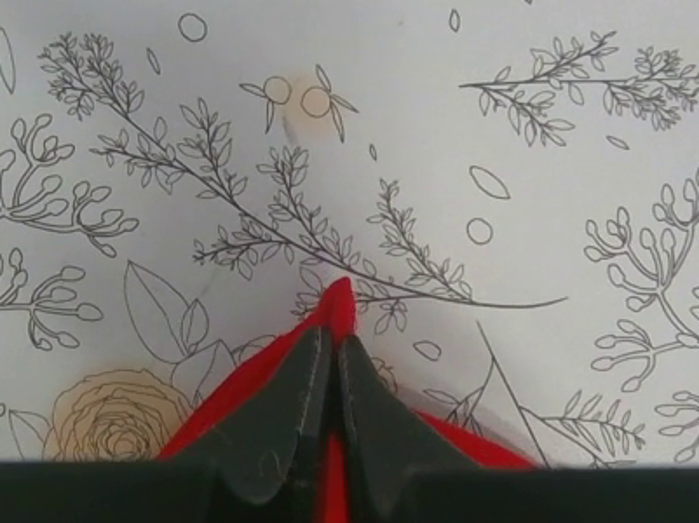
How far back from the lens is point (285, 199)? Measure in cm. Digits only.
15.7
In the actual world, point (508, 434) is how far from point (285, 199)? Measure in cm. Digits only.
7.8
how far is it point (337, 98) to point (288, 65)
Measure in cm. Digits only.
1.3
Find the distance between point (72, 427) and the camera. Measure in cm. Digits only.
16.1
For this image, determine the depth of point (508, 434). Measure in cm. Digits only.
16.7
